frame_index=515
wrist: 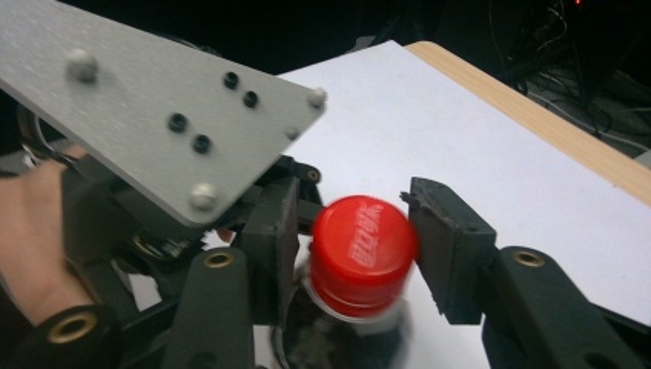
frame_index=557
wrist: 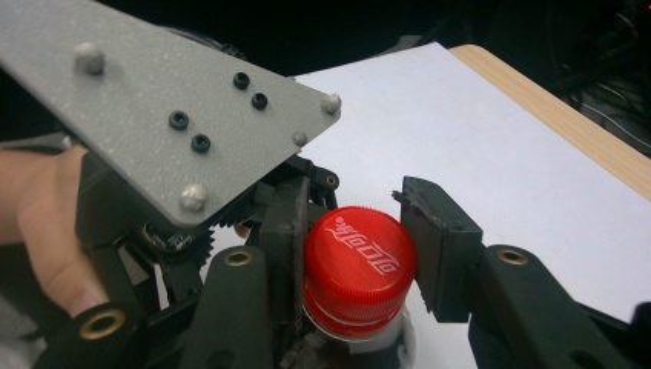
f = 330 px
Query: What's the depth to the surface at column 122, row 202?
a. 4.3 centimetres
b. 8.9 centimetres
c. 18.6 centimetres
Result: b.
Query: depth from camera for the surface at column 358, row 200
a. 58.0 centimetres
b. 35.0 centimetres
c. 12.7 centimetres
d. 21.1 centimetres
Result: b.
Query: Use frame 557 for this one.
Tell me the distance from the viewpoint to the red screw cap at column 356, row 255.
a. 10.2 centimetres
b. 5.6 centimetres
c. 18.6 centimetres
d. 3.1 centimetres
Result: a.
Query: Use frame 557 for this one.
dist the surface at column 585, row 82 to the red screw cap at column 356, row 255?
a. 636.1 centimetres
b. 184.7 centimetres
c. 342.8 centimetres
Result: b.
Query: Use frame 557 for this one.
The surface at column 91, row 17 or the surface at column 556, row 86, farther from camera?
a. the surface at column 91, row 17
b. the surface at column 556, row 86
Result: b.
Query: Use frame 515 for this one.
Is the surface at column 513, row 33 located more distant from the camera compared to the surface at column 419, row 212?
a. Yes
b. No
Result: a.
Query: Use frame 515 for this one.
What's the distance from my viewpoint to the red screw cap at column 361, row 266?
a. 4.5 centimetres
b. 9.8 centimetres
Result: b.
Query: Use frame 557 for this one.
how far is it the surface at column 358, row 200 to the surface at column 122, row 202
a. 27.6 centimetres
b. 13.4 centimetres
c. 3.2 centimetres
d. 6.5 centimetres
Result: a.
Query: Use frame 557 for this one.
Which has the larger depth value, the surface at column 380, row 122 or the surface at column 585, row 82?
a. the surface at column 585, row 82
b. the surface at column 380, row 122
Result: a.
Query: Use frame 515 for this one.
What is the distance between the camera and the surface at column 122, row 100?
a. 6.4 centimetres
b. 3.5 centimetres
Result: a.
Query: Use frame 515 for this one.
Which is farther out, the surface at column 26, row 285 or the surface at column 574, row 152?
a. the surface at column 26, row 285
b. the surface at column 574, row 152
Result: b.
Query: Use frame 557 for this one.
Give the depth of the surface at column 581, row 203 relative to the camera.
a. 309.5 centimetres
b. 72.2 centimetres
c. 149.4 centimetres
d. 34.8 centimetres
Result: d.
